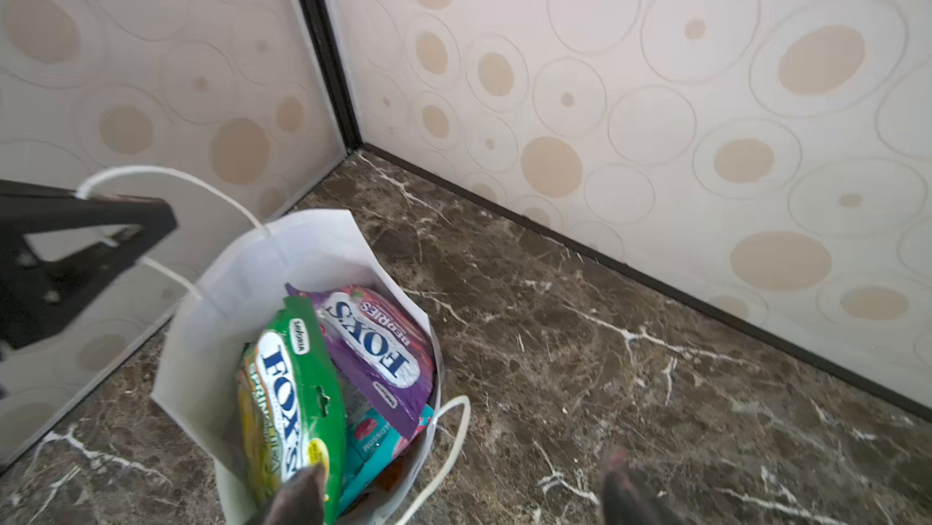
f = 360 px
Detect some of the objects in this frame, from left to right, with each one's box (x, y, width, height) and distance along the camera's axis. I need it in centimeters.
- purple candy bag: [285, 284, 149, 154]; 27.8 cm
- teal candy bag: [339, 379, 95, 136]; 25.8 cm

